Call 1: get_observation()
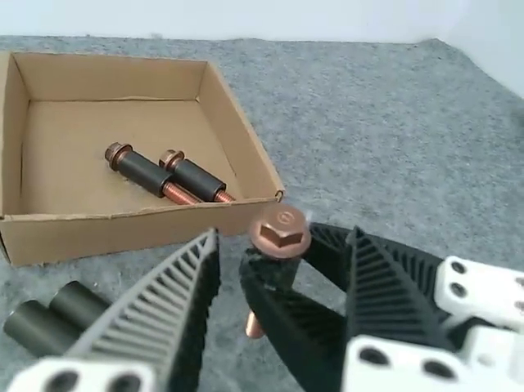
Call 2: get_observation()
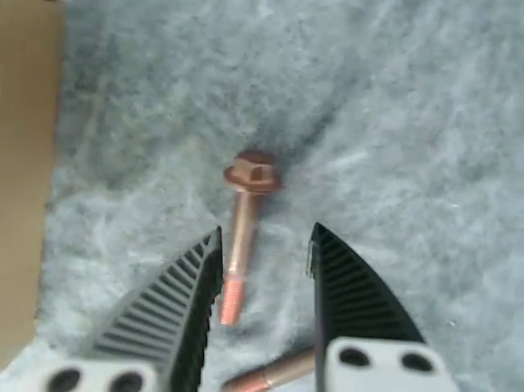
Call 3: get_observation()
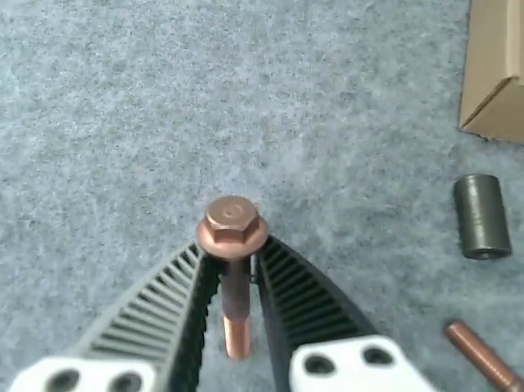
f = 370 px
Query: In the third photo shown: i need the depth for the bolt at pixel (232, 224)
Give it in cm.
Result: ~10.5 centimetres.
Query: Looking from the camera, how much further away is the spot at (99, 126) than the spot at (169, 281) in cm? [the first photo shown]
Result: ~17.7 centimetres.
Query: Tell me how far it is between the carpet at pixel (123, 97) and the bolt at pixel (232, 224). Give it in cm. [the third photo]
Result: ~13.7 centimetres.
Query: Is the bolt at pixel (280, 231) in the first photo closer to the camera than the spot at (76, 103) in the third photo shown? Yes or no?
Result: Yes.
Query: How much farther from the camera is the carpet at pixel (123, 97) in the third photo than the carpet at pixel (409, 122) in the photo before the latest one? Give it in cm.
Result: 7.5 centimetres.
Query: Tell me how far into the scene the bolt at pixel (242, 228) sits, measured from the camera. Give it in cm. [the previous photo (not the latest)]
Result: ~14.1 centimetres.
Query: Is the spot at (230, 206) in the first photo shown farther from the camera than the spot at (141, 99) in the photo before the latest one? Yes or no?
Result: Yes.
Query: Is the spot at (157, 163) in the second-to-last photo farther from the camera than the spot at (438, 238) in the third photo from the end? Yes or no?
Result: No.
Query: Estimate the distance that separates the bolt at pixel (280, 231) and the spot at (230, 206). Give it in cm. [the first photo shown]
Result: ~9.8 centimetres.
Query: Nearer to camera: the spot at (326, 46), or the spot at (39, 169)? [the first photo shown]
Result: The spot at (39, 169).
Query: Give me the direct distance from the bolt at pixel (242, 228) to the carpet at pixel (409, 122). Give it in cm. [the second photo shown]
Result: ~7.2 centimetres.
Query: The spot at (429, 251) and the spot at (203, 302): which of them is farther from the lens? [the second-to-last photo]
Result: The spot at (429, 251).
